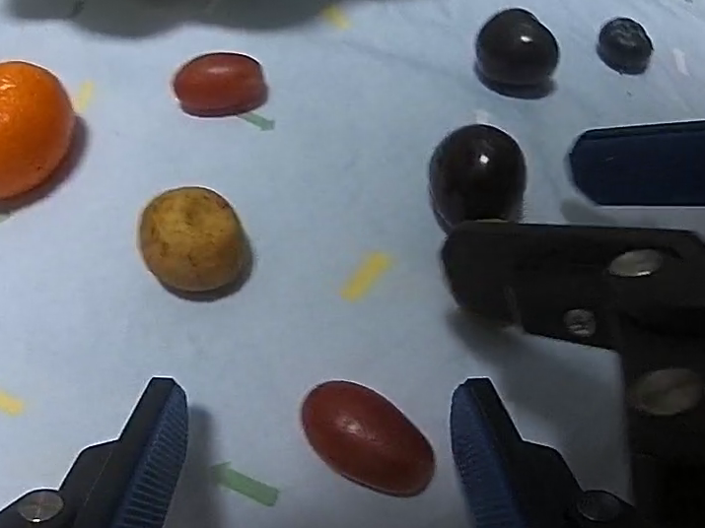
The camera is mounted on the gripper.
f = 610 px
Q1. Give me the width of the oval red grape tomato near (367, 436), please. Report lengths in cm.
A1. ~1.8 centimeters

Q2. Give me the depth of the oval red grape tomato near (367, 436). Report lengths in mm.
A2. ~116 millimeters

